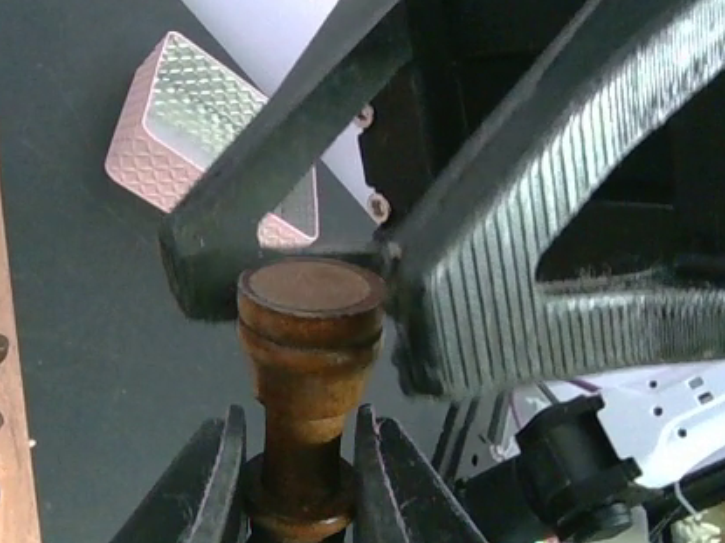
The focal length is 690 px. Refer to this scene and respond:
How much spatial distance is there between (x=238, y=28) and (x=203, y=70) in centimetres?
22.2

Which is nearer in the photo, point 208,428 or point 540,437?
point 208,428

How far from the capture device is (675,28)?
7.8 centimetres

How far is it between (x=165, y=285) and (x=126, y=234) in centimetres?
4.5

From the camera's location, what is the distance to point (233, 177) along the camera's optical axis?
0.097 metres

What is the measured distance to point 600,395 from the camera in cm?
50.0

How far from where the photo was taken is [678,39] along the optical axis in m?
0.079

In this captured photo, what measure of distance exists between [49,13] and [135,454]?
1.294 ft

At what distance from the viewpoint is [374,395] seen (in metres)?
0.585

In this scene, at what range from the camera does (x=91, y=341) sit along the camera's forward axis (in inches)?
15.59

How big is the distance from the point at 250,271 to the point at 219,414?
37.7cm

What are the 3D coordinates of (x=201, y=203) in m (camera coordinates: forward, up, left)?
(0.094, 0.010, 0.023)

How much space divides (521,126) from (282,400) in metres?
0.040

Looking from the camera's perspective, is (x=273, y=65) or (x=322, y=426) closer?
(x=322, y=426)

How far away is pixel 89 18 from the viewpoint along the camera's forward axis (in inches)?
23.34

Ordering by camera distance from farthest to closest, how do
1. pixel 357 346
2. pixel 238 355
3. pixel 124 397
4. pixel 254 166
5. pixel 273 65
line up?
pixel 273 65 > pixel 238 355 > pixel 124 397 > pixel 254 166 > pixel 357 346

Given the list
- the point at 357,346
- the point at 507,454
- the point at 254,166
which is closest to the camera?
the point at 357,346

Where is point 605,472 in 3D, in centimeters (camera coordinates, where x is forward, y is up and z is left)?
(48.1, -13.2, -15.9)

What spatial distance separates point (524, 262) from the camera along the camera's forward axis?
0.075 m

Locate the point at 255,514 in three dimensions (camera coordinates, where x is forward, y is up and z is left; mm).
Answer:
(66, -23, 10)

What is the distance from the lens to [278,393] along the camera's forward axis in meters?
0.077

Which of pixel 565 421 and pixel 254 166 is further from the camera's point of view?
pixel 565 421
